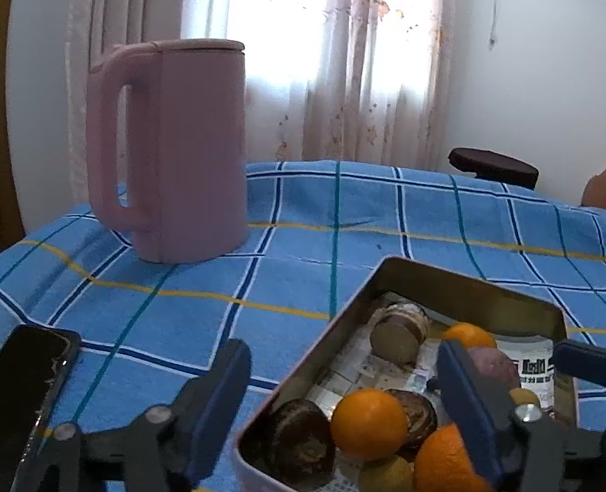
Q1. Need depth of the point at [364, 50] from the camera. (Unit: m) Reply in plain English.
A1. Close to 1.392 m.

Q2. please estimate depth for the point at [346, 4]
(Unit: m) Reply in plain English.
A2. Its depth is about 1.138 m.

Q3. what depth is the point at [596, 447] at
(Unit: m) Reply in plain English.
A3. Somewhere near 0.053 m.

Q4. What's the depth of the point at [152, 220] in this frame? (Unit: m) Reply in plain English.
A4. Its depth is about 0.309 m.

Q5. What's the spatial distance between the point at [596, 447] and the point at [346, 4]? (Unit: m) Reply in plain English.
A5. It's about 1.493 m.

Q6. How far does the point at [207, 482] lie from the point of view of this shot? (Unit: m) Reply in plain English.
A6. Roughly 0.139 m.

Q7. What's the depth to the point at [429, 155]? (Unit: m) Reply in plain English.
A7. Depth: 2.264 m.

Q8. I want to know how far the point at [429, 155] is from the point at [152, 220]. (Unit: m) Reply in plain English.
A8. approx 2.290 m

